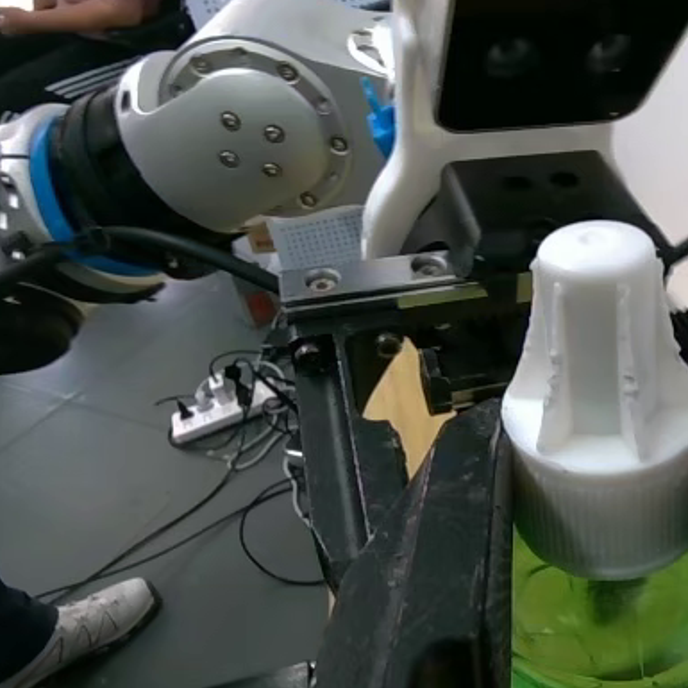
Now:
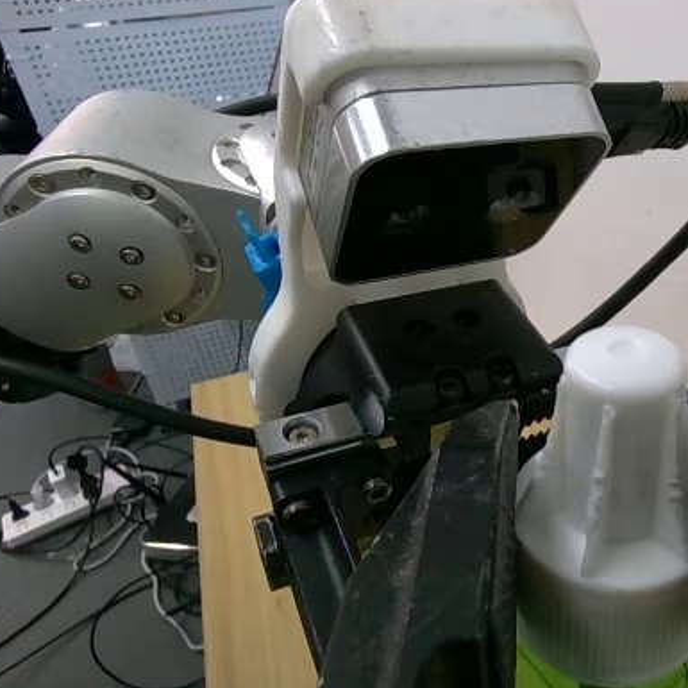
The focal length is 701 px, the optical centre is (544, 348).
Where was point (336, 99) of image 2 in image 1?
moved
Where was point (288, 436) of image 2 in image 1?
moved
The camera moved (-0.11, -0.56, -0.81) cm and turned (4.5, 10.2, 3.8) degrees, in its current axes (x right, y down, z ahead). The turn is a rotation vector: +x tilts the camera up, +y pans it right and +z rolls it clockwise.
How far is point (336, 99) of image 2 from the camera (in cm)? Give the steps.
Match in image 1: it moved, so can't triangulate
Estimated depth ≈ 9.8 cm
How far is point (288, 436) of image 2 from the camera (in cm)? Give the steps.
Match in image 1: it moved, so can't triangulate
Estimated depth ≈ 12.8 cm
